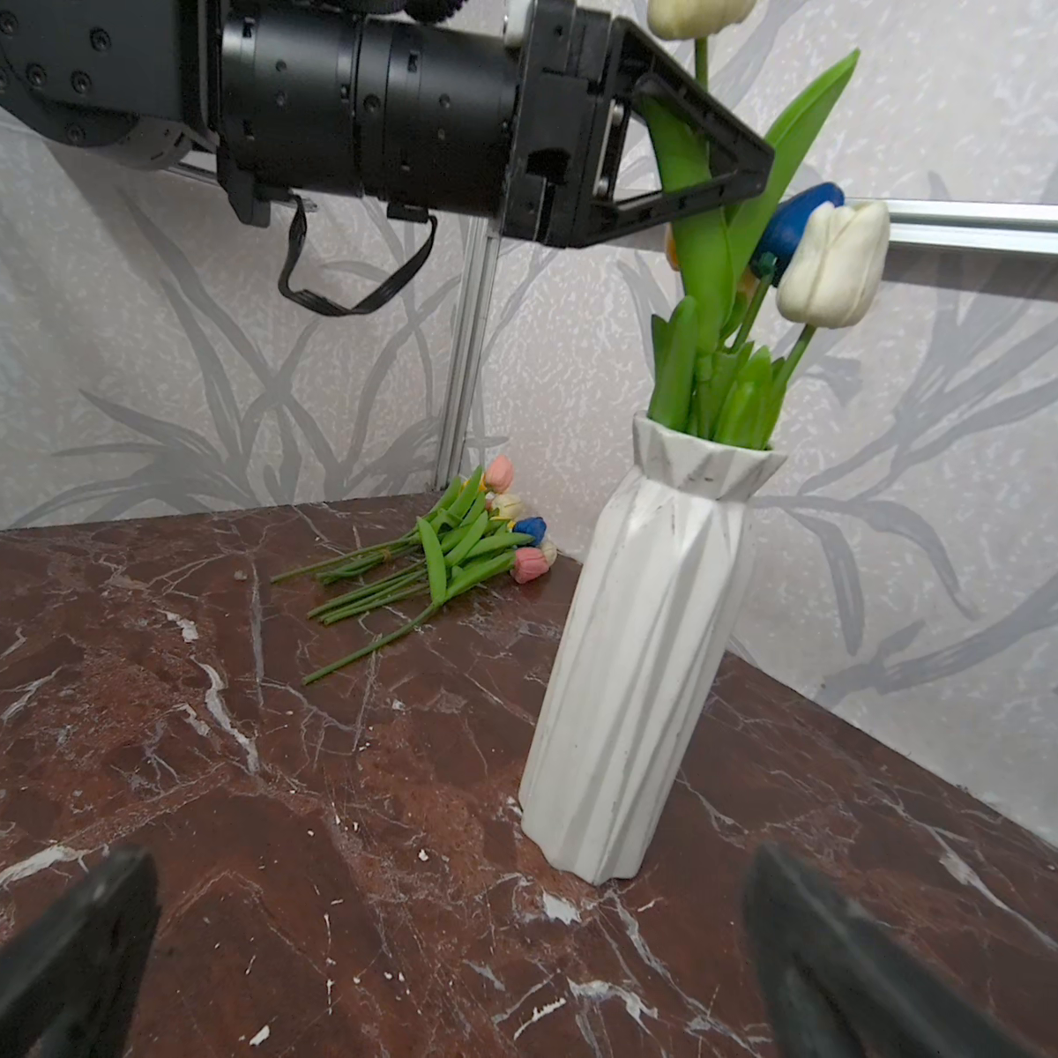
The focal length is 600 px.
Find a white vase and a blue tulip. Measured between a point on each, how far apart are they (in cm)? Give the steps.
White vase: at (661, 589), depth: about 28.5 cm
Blue tulip: at (785, 229), depth: about 25.4 cm
Offset across the image: about 15.2 cm
Depth offset = 28.5 - 25.4 = 3.1 cm
Straight-line distance = sqrt(offset across the image^2 + depth offset^2) = sqrt(15.2^2 + 3.1^2) = 15.5 cm
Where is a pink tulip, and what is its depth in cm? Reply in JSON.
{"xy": [496, 479], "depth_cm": 75.8}
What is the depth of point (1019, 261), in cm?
45.7
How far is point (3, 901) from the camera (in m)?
0.278
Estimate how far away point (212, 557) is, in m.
0.601
